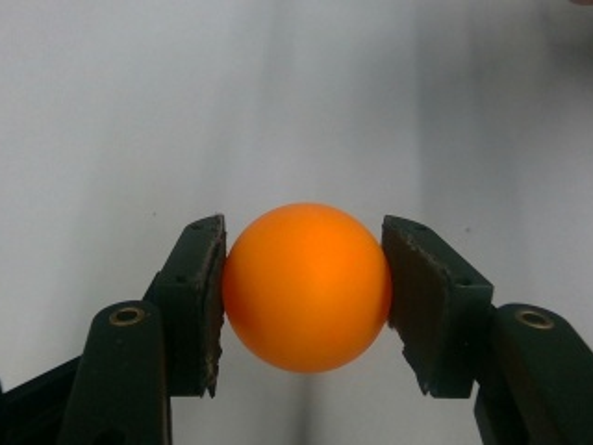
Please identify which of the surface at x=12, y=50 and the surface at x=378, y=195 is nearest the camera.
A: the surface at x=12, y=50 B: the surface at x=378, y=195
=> B
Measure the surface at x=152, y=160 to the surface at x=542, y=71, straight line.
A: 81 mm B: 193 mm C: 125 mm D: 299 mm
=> B
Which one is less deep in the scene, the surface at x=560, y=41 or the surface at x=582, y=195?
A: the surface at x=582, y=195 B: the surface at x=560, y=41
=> A
